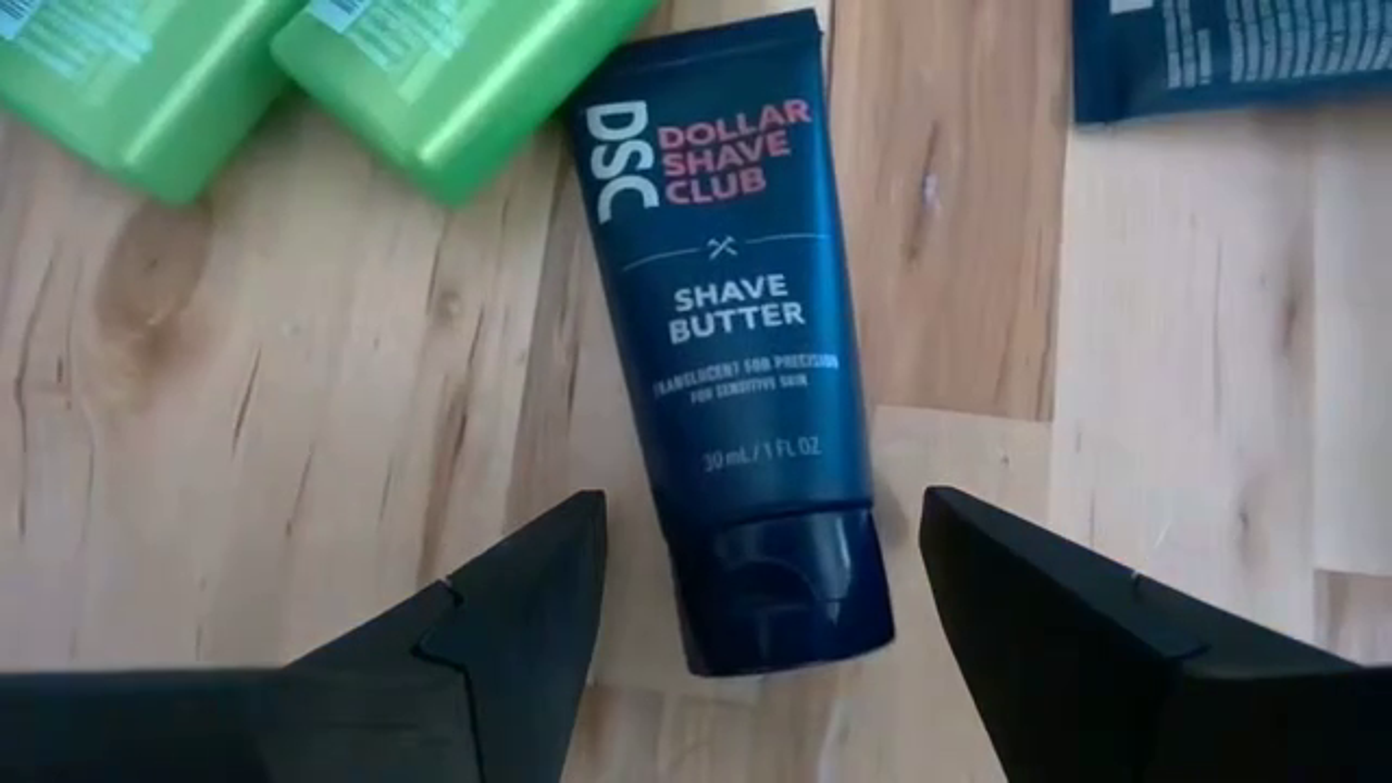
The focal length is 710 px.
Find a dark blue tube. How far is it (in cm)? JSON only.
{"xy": [699, 112], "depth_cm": 11.2}
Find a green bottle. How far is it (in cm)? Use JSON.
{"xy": [442, 75], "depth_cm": 9.8}
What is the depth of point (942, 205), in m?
0.12
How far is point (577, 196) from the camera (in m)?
0.12
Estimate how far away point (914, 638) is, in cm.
10.9
